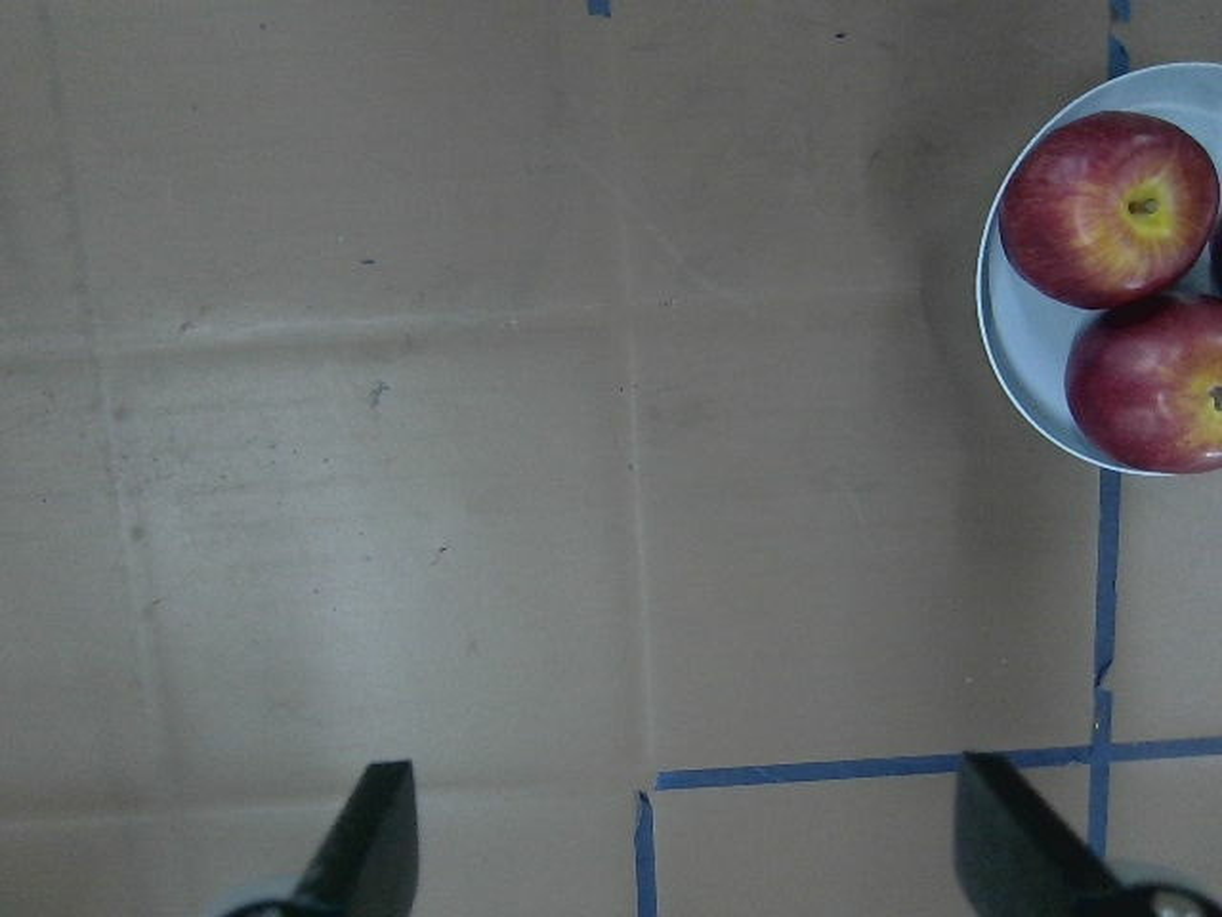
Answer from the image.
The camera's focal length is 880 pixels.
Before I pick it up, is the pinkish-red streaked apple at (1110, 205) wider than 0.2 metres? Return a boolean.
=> False
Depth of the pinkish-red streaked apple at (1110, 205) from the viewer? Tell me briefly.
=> The distance from the camera to the pinkish-red streaked apple at (1110, 205) is 13.4 inches.
